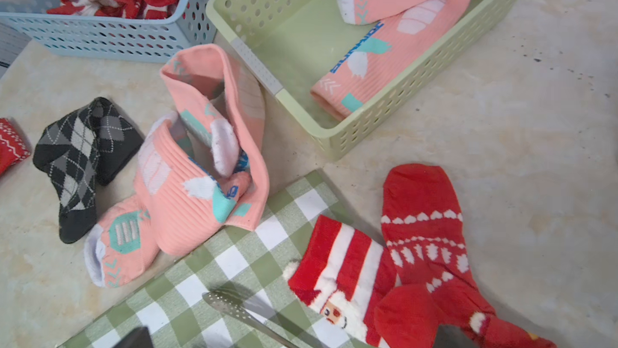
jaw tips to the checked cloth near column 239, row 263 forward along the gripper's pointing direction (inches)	5.9
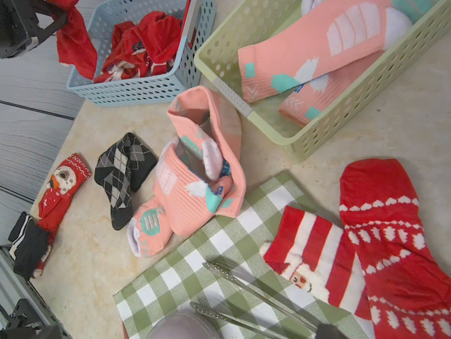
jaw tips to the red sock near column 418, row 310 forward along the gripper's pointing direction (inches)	4.0
